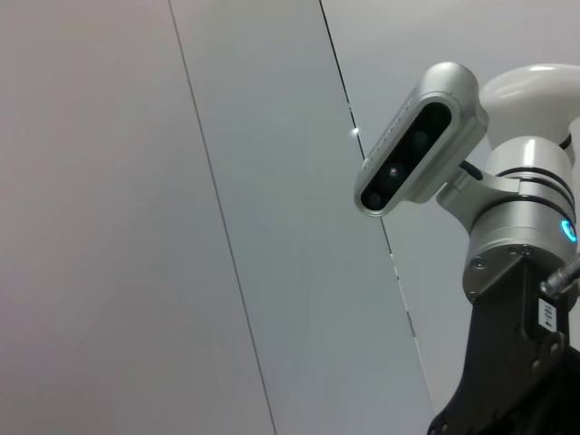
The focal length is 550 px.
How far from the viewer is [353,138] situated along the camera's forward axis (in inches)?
35.91

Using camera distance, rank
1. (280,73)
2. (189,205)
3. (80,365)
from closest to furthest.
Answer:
(80,365) → (189,205) → (280,73)

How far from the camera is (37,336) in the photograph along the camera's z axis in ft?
1.445

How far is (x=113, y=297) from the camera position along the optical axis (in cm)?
50.1

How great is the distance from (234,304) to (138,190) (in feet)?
0.540

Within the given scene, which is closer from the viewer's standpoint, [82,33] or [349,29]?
[82,33]

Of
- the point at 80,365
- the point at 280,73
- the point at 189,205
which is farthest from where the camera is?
the point at 280,73

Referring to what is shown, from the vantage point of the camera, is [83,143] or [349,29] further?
[349,29]

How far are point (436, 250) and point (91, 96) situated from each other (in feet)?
1.866

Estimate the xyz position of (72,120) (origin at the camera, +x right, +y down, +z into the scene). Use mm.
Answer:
(-197, -93, 519)

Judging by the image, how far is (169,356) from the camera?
530 millimetres

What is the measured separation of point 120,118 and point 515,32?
1.758 feet

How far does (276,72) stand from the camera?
0.792m

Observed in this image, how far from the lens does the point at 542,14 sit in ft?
2.407

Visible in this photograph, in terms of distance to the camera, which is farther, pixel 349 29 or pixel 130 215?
pixel 349 29

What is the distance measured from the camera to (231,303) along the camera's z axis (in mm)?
613

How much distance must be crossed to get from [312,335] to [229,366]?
15.4 centimetres

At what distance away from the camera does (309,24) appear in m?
0.890

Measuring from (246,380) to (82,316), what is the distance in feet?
0.665

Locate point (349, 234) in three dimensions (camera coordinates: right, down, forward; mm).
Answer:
(99, 22, 837)

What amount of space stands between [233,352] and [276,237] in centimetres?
17.0

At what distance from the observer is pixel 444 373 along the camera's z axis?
2.882ft

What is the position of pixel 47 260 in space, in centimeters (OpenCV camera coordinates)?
(-19.7, 3.4, 46.3)
